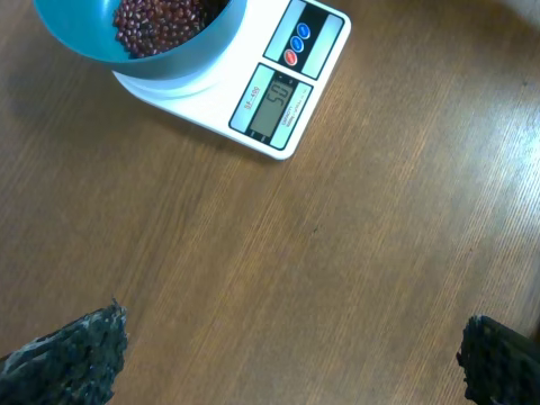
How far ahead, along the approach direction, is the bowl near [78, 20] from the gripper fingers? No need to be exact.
264 mm
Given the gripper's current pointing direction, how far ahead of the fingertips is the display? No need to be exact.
267 mm
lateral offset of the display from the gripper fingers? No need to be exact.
left: 22 mm
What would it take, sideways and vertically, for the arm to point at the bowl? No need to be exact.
left: 184 mm; up: 76 mm
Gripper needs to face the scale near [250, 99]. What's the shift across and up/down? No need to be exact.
left: 45 mm; up: 11 mm
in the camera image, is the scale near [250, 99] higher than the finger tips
yes
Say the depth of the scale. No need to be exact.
331 mm
